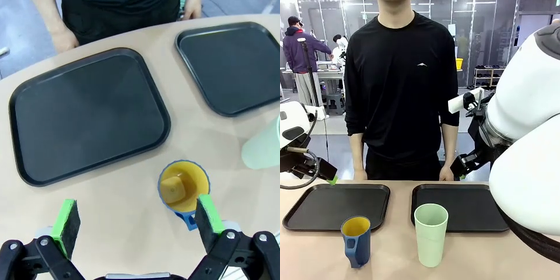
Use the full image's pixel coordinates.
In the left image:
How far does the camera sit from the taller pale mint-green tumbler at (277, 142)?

Its depth is about 0.277 metres.

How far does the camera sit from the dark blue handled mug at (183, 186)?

Its depth is about 0.394 metres.

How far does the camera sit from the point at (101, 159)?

Its depth is about 0.418 metres.

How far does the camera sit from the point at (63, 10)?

Its depth is about 0.516 metres.

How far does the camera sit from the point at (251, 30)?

Its depth is about 0.532 metres.

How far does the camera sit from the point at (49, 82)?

Its depth is about 0.469 metres.

